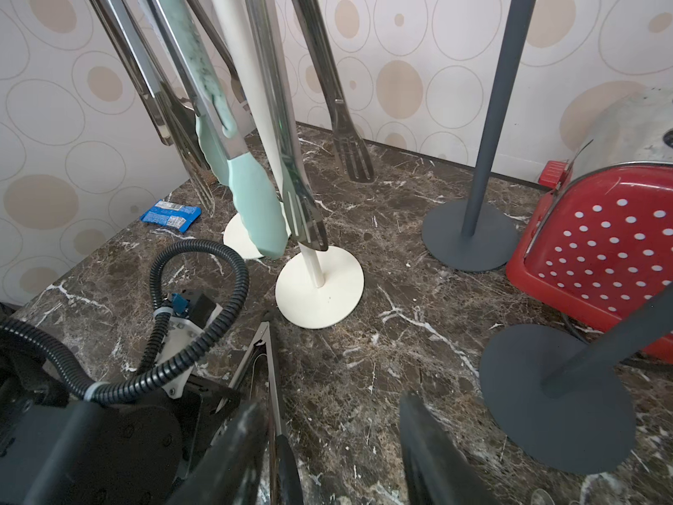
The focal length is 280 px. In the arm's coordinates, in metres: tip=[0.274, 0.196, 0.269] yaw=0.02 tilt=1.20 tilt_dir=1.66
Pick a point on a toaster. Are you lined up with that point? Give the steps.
Toaster: at (637, 211)
Going straight down, the gripper lands at: (374, 483)
Gap right in the image ≈ 0.242 m
Gap up in the image ≈ 0.156 m
Image right, in the arm's axes = (cos(yaw), sin(yaw)) = (cos(0.02), sin(0.02)) = (1.000, 0.020)
Image up, in the arm's axes = (-sin(yaw), cos(yaw)) = (-0.020, 1.000)
Move = gap right * image right + gap up * image up = 0.242 * (1.000, 0.020) + 0.156 * (-0.020, 1.000) = (0.239, 0.161) m
Goal = tip + move = (0.274, 0.196) + (0.239, 0.161) = (0.513, 0.357) m
Length of the move = sqrt(0.239^2 + 0.161^2) = 0.288 m
Lined up (within 0.02 m)? 0.288 >= 0.02, so no
